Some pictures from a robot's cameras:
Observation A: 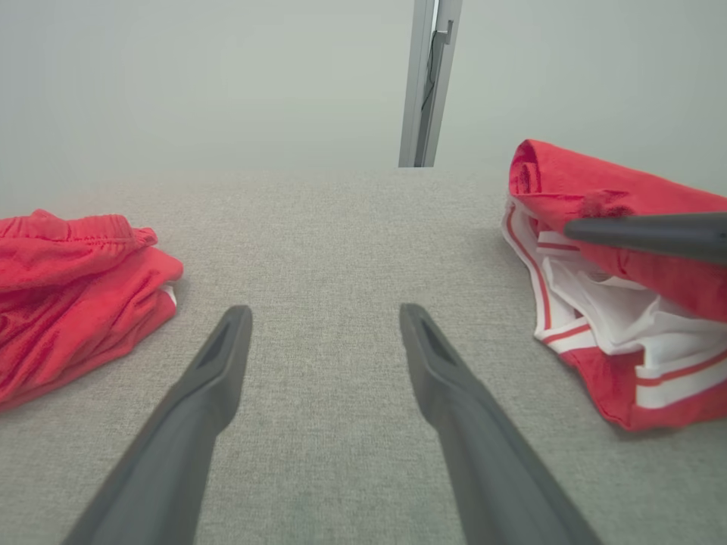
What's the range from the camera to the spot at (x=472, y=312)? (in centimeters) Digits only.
23.3
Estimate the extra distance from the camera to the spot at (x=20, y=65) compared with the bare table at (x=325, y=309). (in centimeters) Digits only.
36.1
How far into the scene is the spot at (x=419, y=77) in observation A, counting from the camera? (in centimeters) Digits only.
66.5
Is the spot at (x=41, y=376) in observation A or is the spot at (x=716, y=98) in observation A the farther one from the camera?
spot at (x=716, y=98) in observation A
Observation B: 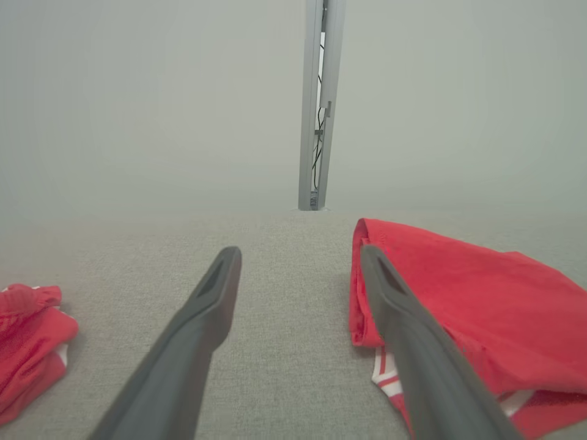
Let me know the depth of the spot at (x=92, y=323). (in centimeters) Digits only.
24.5
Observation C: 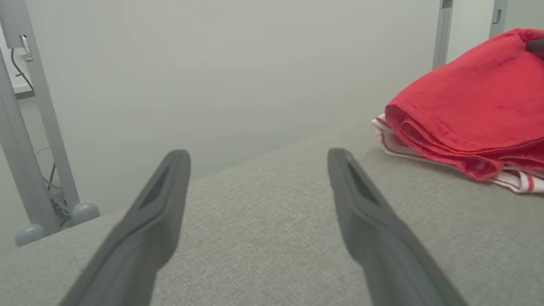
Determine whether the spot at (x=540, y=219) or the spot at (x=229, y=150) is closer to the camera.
spot at (x=540, y=219)
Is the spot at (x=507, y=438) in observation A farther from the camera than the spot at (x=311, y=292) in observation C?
No
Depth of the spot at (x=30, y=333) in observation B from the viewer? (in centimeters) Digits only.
19.7
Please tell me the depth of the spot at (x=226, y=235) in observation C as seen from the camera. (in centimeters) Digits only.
25.9
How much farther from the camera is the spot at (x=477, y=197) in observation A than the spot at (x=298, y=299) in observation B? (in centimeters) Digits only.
9.5
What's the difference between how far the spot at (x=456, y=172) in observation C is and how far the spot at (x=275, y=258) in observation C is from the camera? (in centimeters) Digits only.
10.6
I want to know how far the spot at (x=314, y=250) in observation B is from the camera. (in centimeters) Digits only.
35.1
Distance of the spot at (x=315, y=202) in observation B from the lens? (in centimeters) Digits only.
78.6
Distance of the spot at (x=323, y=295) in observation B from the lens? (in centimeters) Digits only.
27.9
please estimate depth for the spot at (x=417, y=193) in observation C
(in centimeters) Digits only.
30.3
